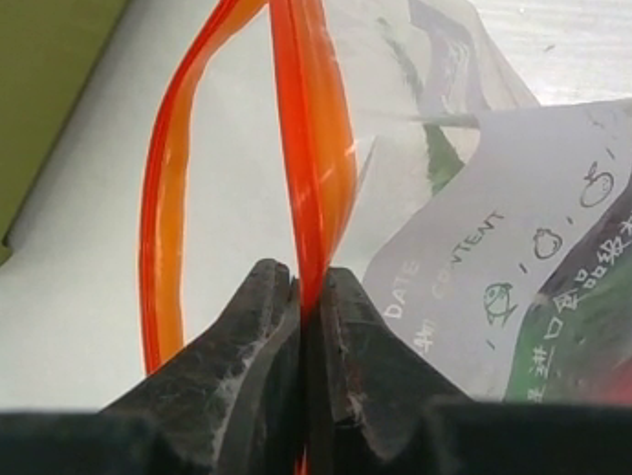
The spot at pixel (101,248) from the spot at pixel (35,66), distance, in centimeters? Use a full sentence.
The 3D distance between the spot at pixel (101,248) and the spot at pixel (35,66) comes to 12.2 cm.
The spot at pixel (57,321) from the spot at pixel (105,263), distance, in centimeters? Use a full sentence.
The 3D distance between the spot at pixel (57,321) and the spot at pixel (105,263) comes to 5.7 cm.
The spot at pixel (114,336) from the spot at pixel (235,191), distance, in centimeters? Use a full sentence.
The 3D distance between the spot at pixel (114,336) and the spot at pixel (235,191) comes to 14.4 cm.
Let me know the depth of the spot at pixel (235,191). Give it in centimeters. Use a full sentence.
The spot at pixel (235,191) has a depth from the camera of 42.3 cm.
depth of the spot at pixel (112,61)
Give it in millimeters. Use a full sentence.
The spot at pixel (112,61) has a depth from the camera of 518 mm.
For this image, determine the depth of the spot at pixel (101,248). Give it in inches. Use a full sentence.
The spot at pixel (101,248) sits 20.2 in from the camera.
